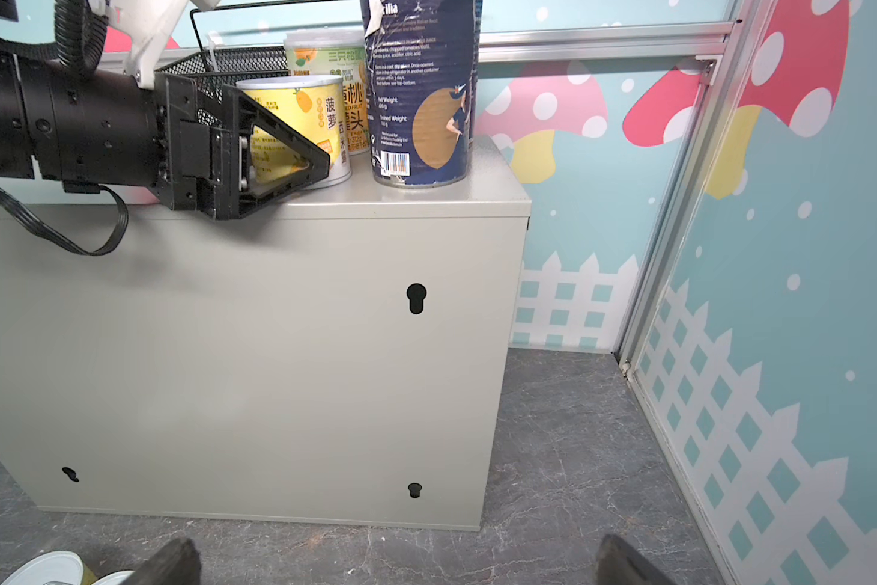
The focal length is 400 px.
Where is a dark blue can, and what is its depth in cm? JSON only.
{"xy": [420, 24], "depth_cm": 23.5}
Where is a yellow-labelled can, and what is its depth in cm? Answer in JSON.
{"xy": [304, 99], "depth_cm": 26.3}
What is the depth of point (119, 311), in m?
0.32
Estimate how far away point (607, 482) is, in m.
0.50
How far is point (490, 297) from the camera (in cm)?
29.6
